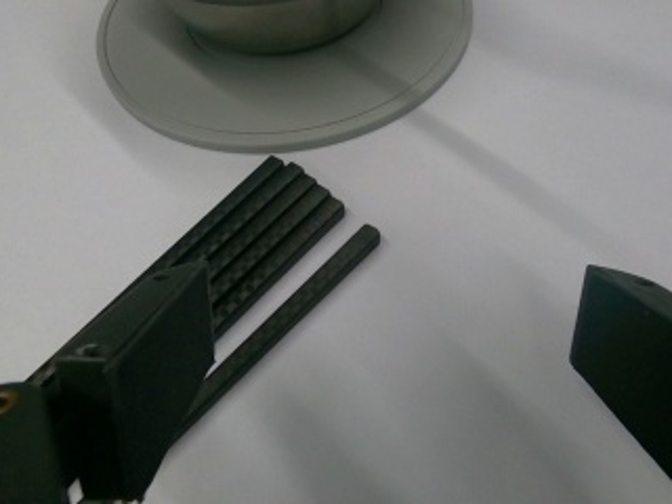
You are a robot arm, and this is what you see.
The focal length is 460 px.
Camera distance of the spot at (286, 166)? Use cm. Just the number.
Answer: 15.2
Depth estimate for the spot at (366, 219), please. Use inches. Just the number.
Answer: 5.8
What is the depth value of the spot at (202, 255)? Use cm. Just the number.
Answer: 14.0
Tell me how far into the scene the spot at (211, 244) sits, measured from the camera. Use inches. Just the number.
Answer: 5.6
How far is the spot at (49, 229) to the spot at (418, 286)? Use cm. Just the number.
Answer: 12.3
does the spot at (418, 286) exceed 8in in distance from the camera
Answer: no
